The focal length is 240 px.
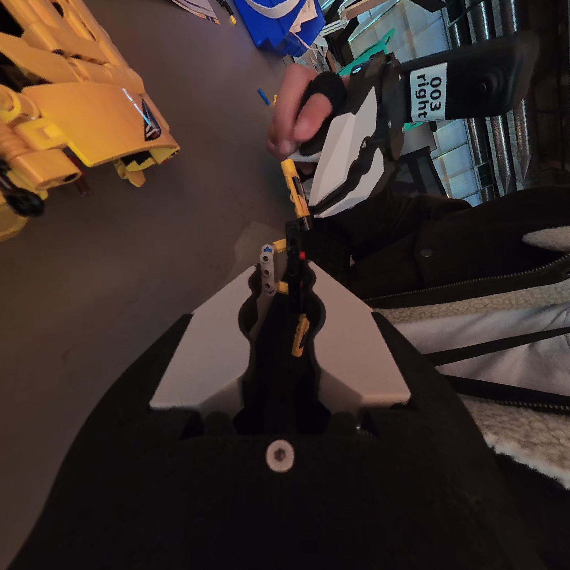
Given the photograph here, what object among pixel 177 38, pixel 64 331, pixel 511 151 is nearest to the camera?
pixel 64 331

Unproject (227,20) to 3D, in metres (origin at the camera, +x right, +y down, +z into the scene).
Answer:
(-0.080, -0.367, 0.342)

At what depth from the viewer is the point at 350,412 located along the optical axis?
0.216ft

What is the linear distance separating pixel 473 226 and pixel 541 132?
5.659 meters

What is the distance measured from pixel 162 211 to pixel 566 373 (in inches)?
14.46

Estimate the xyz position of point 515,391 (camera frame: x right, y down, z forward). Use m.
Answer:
(0.192, 0.089, 0.201)

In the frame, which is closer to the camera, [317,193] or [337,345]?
[337,345]

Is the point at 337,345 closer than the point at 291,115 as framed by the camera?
Yes

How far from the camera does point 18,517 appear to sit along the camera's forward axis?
0.077 m

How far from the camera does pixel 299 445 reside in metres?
0.051

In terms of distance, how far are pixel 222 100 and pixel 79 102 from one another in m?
0.227

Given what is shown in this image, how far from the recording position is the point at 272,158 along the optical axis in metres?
0.333

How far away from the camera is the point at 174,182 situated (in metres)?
0.173

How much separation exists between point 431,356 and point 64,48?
0.354m

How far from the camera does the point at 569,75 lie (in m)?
3.105

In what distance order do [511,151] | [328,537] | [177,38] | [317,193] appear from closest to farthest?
[328,537] < [317,193] < [177,38] < [511,151]

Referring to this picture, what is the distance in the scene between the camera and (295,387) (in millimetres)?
180

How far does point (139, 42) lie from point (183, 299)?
0.200 meters

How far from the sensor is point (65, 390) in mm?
94

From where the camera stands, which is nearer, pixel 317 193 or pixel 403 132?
pixel 317 193

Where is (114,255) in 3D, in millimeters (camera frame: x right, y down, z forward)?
(-87, -15, 125)

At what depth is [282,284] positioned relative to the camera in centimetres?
15.2

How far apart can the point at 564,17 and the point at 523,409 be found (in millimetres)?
5367
